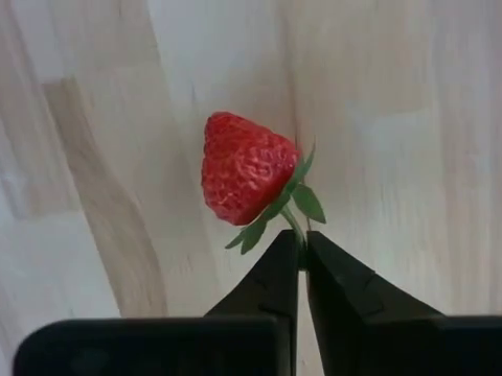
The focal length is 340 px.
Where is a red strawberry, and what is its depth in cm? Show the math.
Position in the image: (251, 156)
Edges: (217, 217), (260, 126)
Size in pixels = √((260 - 217)² + (217 - 126)²) = 101 px
Physical size ≈ 3.4 cm
Depth = focal length × physical size / size in pixels = 340 × 3.4 / 101 = 11.4 cm
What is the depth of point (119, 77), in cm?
12.1
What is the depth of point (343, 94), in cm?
11.9
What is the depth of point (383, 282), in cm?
7.1
